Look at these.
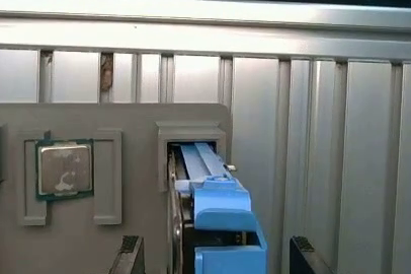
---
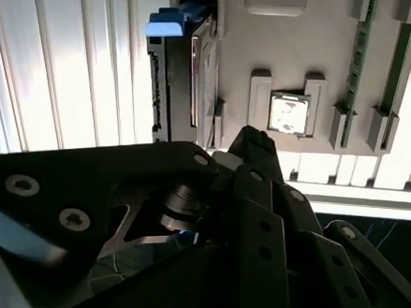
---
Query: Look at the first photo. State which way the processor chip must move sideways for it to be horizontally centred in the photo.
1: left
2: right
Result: 2
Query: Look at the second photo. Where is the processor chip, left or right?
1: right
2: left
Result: 1
